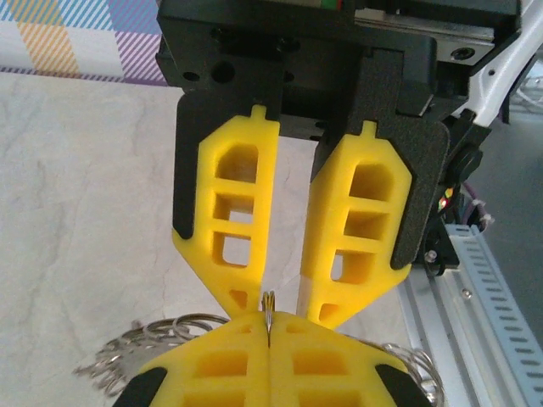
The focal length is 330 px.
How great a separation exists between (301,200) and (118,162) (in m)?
0.260

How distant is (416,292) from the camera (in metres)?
0.355

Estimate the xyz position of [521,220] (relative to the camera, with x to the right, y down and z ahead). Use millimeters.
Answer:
(340, 21, 440)

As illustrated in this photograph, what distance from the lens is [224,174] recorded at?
0.311ft

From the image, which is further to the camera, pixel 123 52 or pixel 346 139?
pixel 123 52

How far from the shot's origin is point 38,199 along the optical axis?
40.5 centimetres

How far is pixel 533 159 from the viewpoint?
0.537 m

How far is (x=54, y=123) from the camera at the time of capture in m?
0.516

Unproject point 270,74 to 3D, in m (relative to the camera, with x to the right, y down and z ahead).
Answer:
(0.001, -0.034, 0.086)

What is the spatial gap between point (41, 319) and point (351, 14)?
1.160 ft

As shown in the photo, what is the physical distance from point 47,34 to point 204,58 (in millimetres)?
703

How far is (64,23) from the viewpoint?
597 mm

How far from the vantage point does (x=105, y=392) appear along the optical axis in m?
0.267

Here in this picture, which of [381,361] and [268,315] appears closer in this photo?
[381,361]

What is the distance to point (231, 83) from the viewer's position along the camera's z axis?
0.279 ft

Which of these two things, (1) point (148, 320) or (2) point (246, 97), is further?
(1) point (148, 320)

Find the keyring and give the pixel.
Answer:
(269,303)

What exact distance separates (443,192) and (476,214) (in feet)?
0.328
